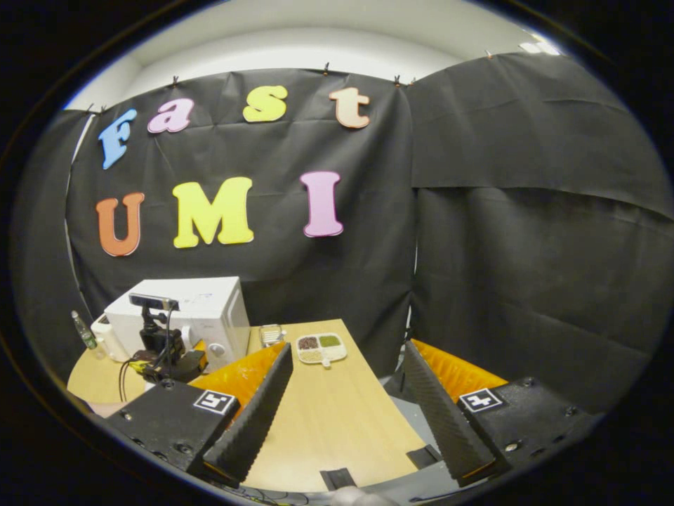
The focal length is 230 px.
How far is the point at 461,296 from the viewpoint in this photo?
800 millimetres

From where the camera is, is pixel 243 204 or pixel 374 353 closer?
pixel 243 204

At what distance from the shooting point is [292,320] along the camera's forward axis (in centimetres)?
101.7

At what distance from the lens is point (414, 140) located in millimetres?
933

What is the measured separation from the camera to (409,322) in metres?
1.209

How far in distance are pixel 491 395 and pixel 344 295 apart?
3.355ft

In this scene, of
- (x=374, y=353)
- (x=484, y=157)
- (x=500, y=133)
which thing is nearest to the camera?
(x=500, y=133)

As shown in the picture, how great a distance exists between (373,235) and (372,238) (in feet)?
0.063

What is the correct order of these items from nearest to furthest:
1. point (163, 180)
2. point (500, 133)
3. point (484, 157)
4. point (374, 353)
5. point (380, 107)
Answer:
point (500, 133), point (484, 157), point (163, 180), point (380, 107), point (374, 353)

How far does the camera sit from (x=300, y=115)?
2.799 feet

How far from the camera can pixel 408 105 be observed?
2.964 ft

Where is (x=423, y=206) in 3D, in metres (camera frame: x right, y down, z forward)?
(0.407, -0.248, 0.981)

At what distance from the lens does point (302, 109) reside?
33.29 inches

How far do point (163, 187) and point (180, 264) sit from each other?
397 mm

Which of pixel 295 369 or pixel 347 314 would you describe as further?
pixel 347 314

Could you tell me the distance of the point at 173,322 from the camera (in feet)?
1.435

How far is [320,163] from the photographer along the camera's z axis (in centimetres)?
92.0

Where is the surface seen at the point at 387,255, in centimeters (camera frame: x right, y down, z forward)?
(24.8, 1.3, 107.1)

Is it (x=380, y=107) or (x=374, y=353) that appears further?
(x=374, y=353)

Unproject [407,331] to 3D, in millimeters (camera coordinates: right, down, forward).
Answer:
(431, 541, 1245)

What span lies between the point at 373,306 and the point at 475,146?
3.148 ft

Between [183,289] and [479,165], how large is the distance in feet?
3.734

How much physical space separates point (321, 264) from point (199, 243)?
0.563m
